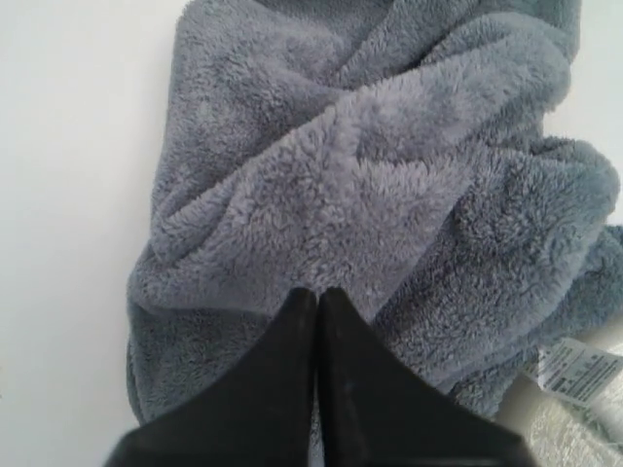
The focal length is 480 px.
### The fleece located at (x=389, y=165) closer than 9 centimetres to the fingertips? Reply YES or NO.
YES.

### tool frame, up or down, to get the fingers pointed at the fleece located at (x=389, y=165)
Up.

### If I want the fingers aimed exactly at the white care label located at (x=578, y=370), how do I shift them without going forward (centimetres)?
11.0 centimetres right, then 5.7 centimetres down.

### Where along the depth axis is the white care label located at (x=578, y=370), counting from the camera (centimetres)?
20.0 centimetres.

